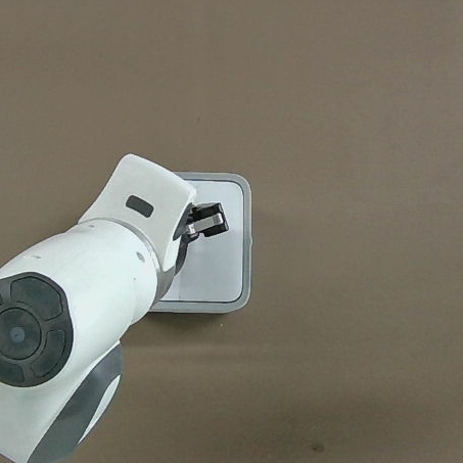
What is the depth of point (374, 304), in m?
0.874
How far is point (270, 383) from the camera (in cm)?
85.7
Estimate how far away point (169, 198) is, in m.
0.543
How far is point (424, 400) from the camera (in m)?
0.859
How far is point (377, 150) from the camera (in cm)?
89.7
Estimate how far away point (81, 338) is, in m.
0.432
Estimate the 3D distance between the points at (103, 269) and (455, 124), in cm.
61.3
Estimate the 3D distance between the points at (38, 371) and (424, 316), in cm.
58.7
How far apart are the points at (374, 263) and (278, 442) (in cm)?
25.3
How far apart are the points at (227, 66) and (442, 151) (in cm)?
29.8
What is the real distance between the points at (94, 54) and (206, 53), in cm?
14.8
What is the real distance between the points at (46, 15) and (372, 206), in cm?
49.4
